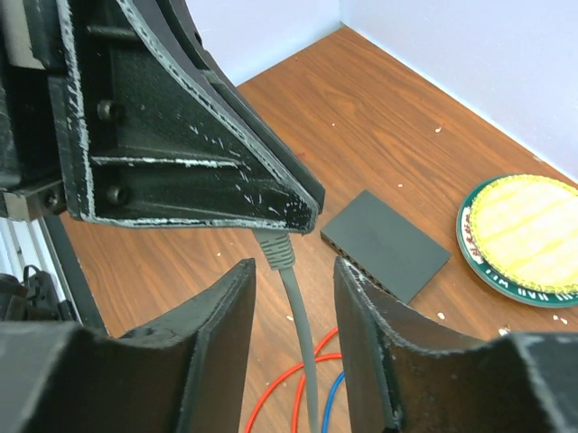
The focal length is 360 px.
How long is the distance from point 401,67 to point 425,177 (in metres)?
0.27

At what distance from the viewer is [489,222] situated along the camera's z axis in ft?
1.63

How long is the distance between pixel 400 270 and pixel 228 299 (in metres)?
0.42

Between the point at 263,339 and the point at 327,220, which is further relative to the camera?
the point at 327,220

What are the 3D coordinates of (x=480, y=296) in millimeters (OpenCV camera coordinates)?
(251, 101, 478)

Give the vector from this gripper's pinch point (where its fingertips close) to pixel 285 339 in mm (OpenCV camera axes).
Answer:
(-13, 142, 333)

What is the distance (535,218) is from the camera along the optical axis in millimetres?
499

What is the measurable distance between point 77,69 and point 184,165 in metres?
0.04

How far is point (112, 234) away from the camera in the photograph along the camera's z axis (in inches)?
23.49

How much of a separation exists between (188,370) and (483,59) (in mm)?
661

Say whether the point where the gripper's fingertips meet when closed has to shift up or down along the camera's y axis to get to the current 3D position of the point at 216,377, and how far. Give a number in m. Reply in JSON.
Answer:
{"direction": "down", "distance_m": 0.017}

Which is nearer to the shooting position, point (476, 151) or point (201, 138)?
point (201, 138)

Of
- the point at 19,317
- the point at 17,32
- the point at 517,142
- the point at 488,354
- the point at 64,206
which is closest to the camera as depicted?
the point at 488,354

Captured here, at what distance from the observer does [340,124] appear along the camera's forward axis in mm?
652

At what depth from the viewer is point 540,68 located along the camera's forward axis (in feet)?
1.63

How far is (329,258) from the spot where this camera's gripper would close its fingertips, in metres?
0.39

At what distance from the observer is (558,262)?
1.518 ft

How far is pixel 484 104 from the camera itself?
0.61 meters

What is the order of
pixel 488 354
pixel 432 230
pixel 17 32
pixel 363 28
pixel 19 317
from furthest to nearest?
pixel 363 28, pixel 432 230, pixel 19 317, pixel 17 32, pixel 488 354

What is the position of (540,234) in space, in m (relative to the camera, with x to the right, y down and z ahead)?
(0.339, 0.017, 0.488)

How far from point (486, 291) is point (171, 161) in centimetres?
48.4

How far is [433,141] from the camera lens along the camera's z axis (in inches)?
24.03

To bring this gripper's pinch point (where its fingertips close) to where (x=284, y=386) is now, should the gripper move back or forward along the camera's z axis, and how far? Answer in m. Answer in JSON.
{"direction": "forward", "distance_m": 0.305}

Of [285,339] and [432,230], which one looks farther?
[432,230]

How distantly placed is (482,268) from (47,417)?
20.37 inches

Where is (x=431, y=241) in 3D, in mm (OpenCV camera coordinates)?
(189, 27, 497)

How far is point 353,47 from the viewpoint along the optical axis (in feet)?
2.47
